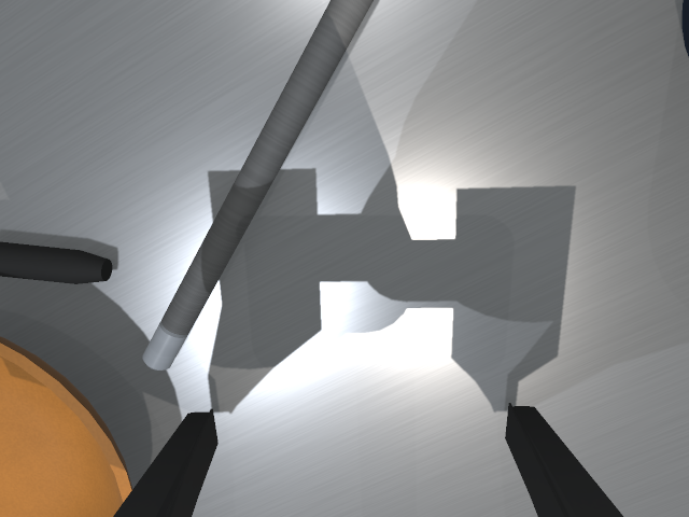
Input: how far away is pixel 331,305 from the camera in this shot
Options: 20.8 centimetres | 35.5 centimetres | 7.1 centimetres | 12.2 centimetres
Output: 12.2 centimetres
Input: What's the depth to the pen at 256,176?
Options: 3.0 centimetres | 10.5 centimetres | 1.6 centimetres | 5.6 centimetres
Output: 10.5 centimetres
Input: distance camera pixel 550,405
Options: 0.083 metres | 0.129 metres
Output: 0.129 metres
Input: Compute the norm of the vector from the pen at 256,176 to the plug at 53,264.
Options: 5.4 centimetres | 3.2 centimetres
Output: 5.4 centimetres
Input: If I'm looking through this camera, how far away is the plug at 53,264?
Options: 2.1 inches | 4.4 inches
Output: 4.4 inches
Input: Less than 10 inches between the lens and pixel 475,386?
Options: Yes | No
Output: Yes
